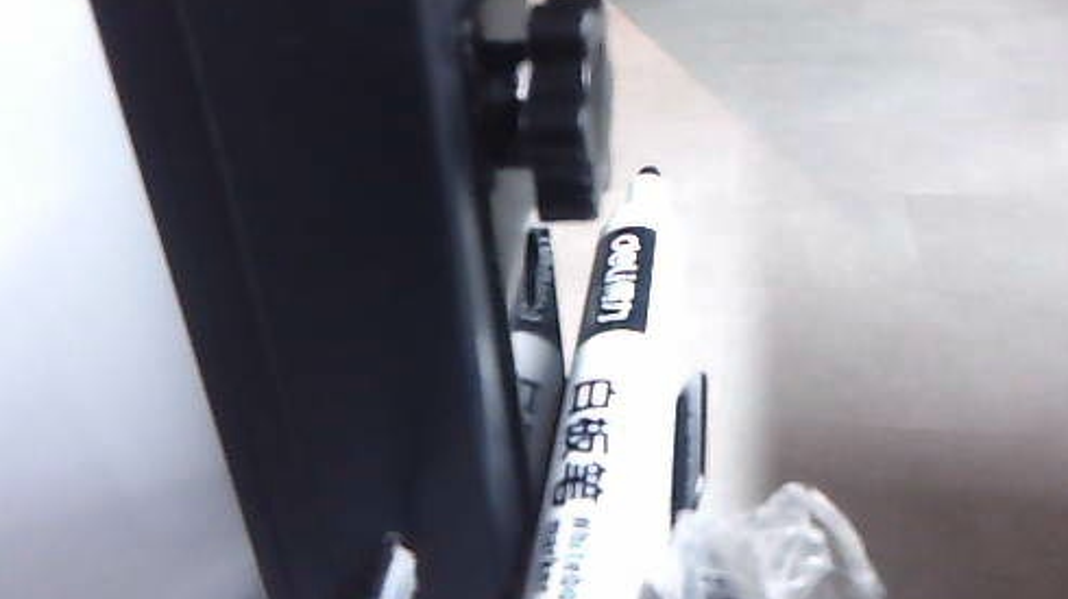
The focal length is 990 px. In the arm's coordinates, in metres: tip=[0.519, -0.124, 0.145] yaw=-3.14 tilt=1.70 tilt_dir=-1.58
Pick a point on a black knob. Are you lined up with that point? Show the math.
Black knob: pixel (565, 112)
Going straight down, the gripper lands at: (545, 547)
Gap right in the picture ≈ 0.004 m
Gap up in the picture ≈ 0.008 m
Picture right, in the arm's axes = (cos(yaw), sin(yaw)) = (cos(-3.14), sin(-3.14)) = (-1.000, -0.002)
Picture up, in the arm's axes = (-sin(yaw), cos(yaw)) = (0.002, -1.000)
Move = gap right * picture right + gap up * picture up = 0.004 * (-1.000, -0.002) + 0.008 * (0.002, -1.000) = (-0.004, -0.008) m
Goal = tip + move = (0.519, -0.124) + (-0.004, -0.008) = (0.515, -0.132) m
Length of the move = sqrt((-0.004)^2 + (-0.008)^2) = 0.009 m
Lined up (within 0.02 m)? 0.009 < 0.02, so yes
